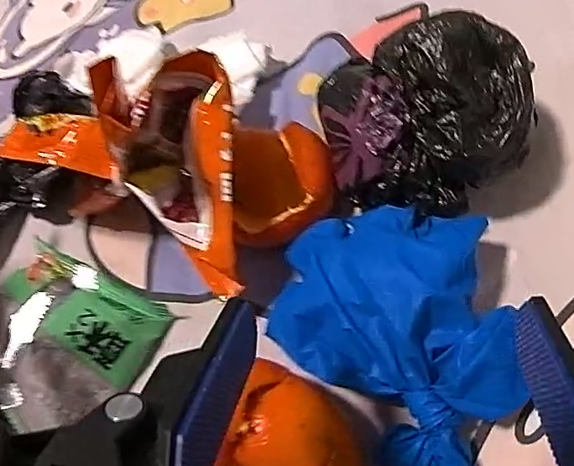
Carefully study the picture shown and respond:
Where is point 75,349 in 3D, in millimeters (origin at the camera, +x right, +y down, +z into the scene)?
(-85, 47, 190)

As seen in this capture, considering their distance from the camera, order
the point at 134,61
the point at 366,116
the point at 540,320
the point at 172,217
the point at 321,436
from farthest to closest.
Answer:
the point at 134,61
the point at 172,217
the point at 366,116
the point at 321,436
the point at 540,320

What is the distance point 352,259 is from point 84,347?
0.11 meters

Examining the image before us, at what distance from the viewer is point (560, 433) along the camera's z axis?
84 mm

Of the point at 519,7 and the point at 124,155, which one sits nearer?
the point at 124,155

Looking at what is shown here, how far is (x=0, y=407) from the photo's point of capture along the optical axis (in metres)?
0.18

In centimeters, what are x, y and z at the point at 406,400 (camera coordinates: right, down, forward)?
(3.5, 5.2, 14.9)

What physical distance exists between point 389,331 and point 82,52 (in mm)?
264

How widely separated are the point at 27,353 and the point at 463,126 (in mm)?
182

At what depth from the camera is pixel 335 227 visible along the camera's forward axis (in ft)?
0.59

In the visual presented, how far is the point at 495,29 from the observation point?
15.5cm

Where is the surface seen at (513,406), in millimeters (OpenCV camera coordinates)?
(65, 54, 138)

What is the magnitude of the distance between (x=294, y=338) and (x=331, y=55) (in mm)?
143

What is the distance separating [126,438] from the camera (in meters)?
0.08

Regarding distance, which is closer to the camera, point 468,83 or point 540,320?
point 540,320

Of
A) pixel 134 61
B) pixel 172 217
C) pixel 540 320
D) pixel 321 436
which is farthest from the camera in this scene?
pixel 134 61

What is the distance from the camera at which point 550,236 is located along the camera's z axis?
169 mm

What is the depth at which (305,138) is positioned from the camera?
0.20m

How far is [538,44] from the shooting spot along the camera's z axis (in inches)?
7.98

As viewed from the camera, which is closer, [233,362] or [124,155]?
[233,362]

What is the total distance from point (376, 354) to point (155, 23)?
0.854ft

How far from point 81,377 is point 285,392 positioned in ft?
0.30

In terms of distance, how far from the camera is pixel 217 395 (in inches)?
3.90
